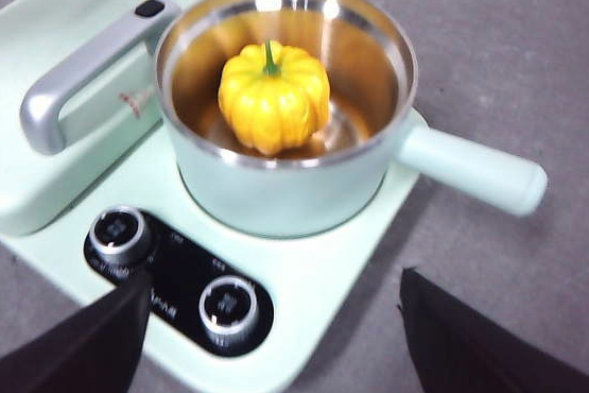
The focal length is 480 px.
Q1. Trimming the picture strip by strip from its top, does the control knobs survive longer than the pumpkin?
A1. Yes.

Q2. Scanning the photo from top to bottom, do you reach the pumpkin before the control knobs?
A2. Yes.

